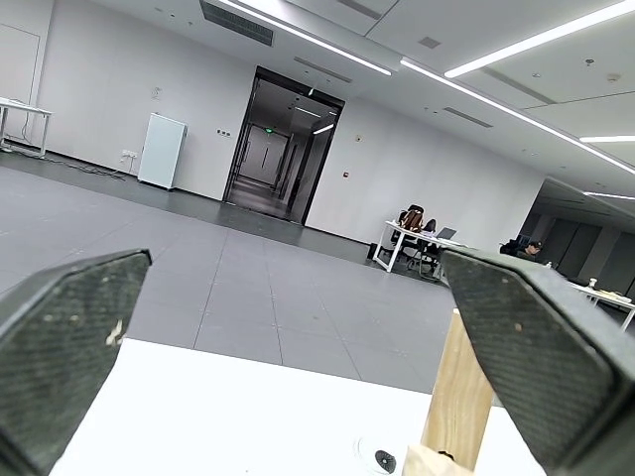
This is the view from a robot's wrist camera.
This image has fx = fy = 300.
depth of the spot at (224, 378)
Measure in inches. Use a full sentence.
The spot at (224, 378) sits 15.6 inches from the camera.
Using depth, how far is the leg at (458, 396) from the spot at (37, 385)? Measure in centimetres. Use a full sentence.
The spot at (37, 385) lies at a distance from the leg at (458, 396) of about 24.7 centimetres.
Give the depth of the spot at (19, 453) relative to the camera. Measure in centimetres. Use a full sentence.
From the lens, the spot at (19, 453) is about 5.0 centimetres away.
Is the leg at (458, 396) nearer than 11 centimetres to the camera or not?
no
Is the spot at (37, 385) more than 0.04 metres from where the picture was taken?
yes
